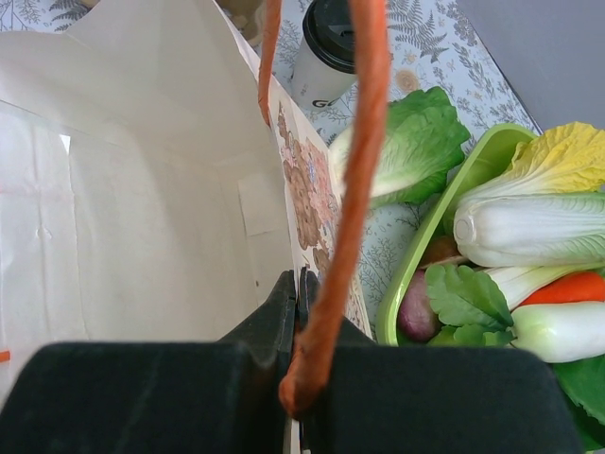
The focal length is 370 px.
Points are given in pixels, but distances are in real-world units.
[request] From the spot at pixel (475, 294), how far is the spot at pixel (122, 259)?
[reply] approx. 302 mm
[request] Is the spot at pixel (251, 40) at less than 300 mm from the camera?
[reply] nope
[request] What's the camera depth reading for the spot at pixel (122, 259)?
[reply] approx. 277 mm
